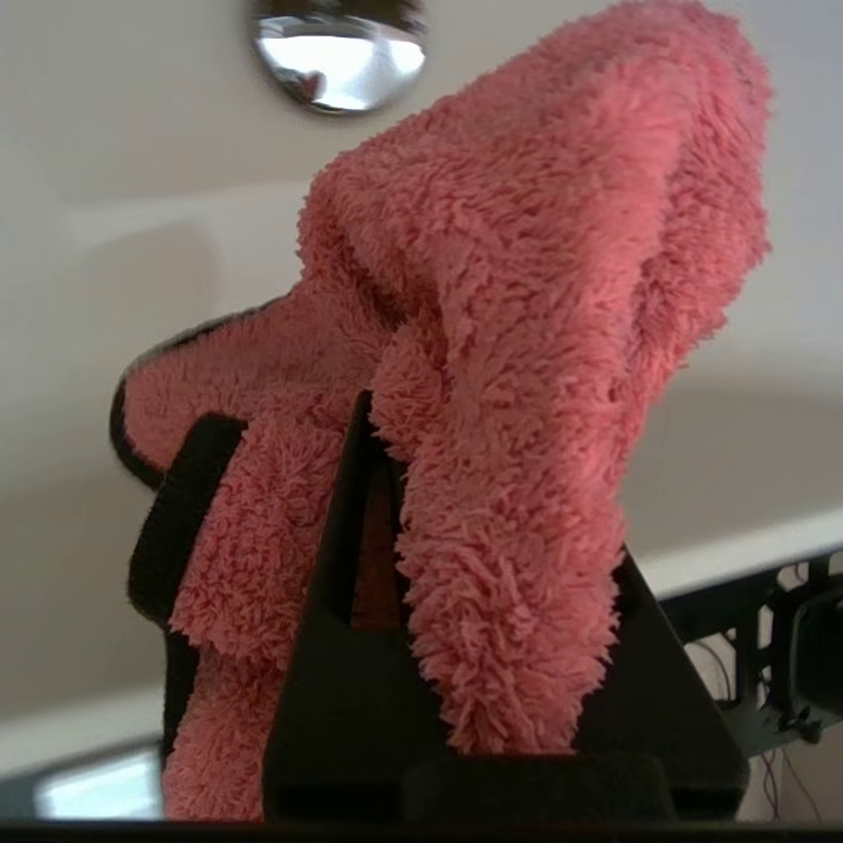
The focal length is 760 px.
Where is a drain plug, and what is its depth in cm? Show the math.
Position in the image: (336, 53)
Edge pixels: (256, 59), (425, 59)
Size in the image = 425 − 256 = 169 px
Real size ≈ 7.3 cm
Distance = focal length × real size ÷ size in the image = 760 × 7.3 ÷ 169 = 32.8 cm
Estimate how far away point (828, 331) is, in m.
0.371
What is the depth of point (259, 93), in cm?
30.7
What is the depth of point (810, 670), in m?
0.492
